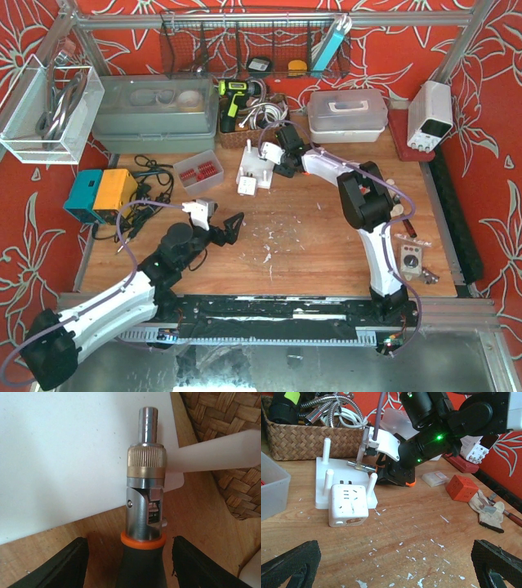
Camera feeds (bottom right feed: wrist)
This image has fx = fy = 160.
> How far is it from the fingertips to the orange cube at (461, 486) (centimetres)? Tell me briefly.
Estimated at 41.3 cm.
